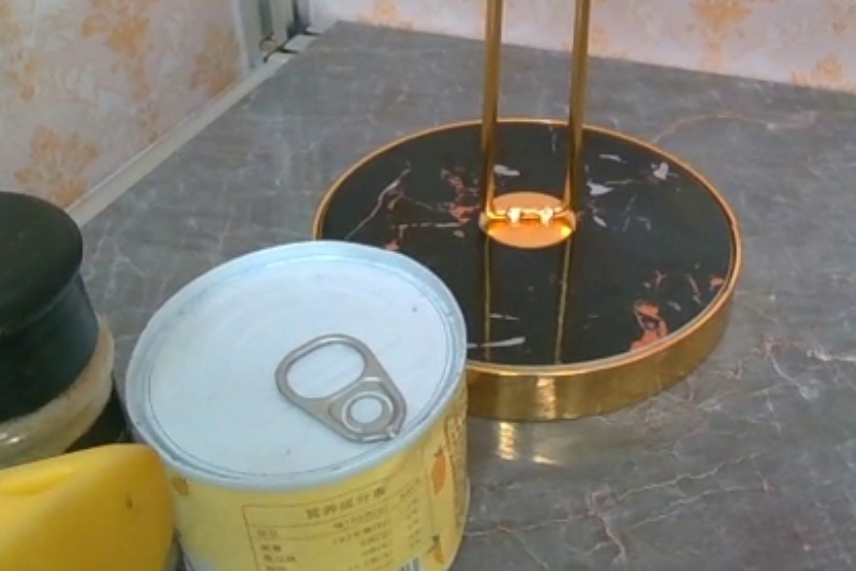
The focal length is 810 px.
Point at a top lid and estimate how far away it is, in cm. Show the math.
Position in the image: (244, 330)
Edges: (130, 364), (463, 364)
Size in pixels = 463 - 130 = 333 px
Real size ~ 7.3 cm
Distance = focal length * real size / size in pixels = 810 * 7.3 / 333 = 17.8 cm
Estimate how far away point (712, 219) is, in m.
0.303
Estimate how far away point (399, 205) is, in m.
0.304
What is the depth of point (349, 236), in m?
0.286
